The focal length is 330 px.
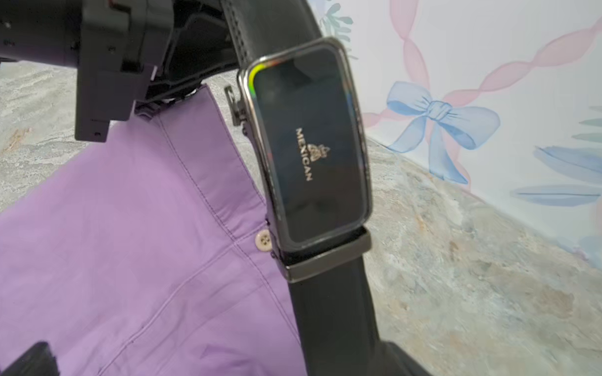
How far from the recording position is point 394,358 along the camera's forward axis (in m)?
0.103

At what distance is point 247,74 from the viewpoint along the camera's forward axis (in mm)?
110

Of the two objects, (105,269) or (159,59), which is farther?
(105,269)

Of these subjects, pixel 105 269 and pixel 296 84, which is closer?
pixel 296 84

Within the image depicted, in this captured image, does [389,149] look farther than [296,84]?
Yes

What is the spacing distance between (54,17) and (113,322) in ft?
0.613

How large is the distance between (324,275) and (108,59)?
111 millimetres

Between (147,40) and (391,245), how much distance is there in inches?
16.41

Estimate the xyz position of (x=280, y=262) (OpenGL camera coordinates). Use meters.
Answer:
(-0.010, -0.027, -0.135)

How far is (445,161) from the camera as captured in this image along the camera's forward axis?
589 mm

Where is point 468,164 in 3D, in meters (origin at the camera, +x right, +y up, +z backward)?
(0.239, 0.036, -0.575)

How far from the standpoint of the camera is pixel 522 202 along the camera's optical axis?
571 mm

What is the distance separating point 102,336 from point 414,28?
1.675 feet

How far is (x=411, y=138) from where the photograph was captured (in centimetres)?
59.1

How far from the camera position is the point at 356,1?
0.514 metres

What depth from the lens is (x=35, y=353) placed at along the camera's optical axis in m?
0.068

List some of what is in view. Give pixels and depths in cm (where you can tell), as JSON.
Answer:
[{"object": "small button", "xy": [263, 239]}, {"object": "trousers", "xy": [100, 256], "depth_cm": 21.0}, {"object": "strap", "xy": [335, 335]}]

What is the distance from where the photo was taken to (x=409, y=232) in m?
0.492
